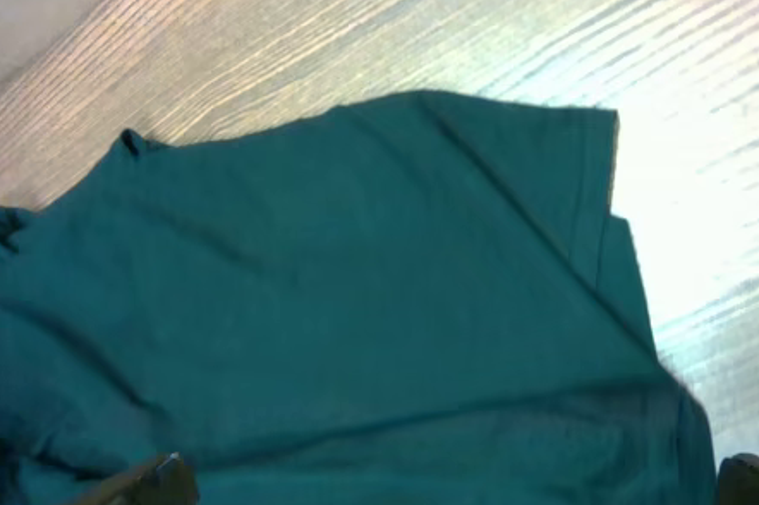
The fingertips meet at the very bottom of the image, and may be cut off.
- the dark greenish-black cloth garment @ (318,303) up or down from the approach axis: Down
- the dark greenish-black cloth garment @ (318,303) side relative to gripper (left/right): Left
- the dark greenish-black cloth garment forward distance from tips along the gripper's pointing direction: 0.29 metres
